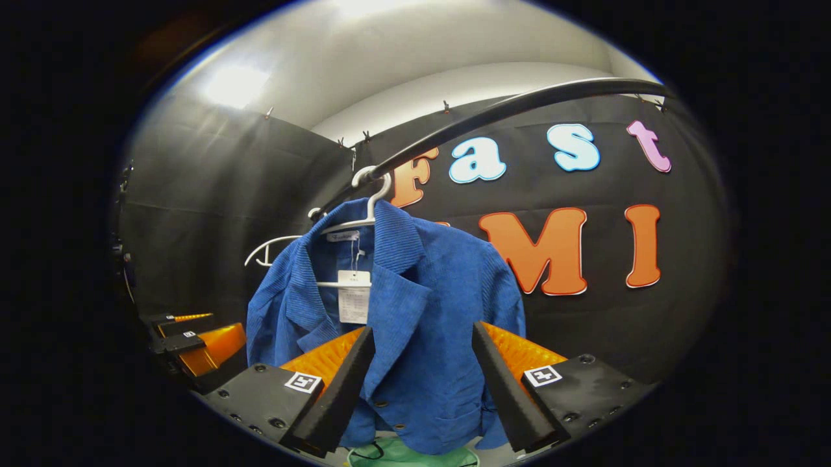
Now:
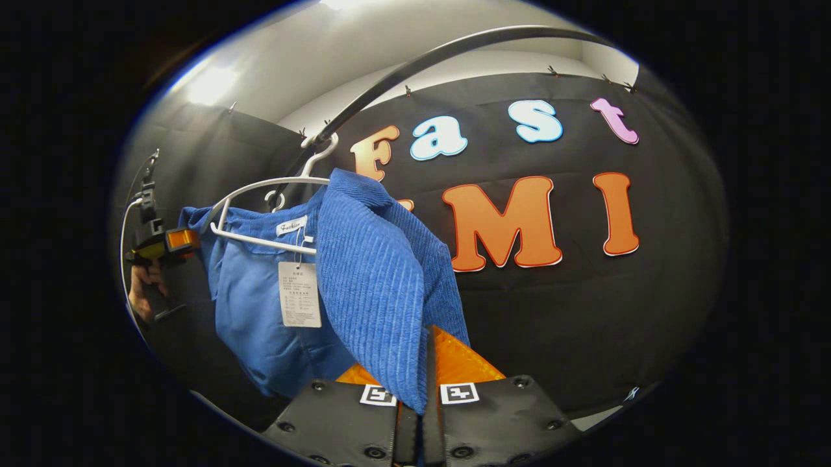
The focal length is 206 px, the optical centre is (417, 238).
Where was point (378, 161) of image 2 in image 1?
[417, 179]
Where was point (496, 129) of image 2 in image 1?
[534, 155]
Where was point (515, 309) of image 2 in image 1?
[536, 334]
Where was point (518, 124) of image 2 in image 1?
[556, 151]
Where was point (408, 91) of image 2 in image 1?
[446, 106]
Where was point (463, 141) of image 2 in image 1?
[502, 166]
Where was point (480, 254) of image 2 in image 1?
hidden
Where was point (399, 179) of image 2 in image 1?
[437, 200]
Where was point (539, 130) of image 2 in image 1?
[576, 158]
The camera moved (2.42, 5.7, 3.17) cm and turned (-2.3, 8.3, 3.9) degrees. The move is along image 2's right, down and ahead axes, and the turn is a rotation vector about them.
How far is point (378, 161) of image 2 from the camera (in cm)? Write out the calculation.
In image 1: (417, 179)
Lens distortion: too large to triangulate
Depth by eye ≈ 84.7 cm
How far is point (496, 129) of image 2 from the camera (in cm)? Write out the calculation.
In image 1: (534, 155)
Lens distortion: too large to triangulate
Depth by eye ≈ 62.5 cm
